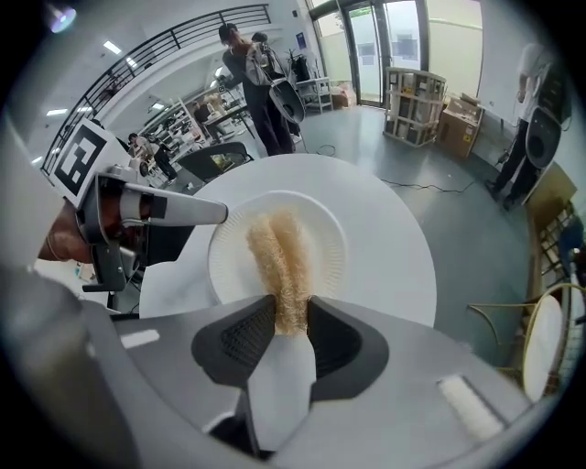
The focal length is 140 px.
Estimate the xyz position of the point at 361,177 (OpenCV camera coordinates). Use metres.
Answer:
(0.117, -0.087, 0.213)

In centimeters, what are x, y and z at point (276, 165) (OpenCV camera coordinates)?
(-3.7, -14.0, 29.1)

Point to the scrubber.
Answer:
(279, 252)

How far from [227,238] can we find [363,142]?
1.939 meters

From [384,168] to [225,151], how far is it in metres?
1.371

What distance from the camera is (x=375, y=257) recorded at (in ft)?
0.478

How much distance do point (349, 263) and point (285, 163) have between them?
24.1 cm

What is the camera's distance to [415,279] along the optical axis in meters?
0.119

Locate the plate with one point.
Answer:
[325, 234]

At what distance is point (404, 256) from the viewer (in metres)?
0.136

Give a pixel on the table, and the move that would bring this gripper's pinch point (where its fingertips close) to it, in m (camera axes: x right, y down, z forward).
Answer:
(385, 247), offset (0.118, -0.029, 0.041)

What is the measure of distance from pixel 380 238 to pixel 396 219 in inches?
1.55

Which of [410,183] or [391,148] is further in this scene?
[391,148]

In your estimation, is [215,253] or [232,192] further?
[232,192]

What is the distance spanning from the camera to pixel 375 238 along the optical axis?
156 mm

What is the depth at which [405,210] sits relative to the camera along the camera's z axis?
0.162 m

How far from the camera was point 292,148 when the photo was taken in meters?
1.523

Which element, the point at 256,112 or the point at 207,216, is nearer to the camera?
the point at 207,216

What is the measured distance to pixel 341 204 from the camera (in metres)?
0.196

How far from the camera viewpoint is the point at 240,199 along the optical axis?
26.3 centimetres
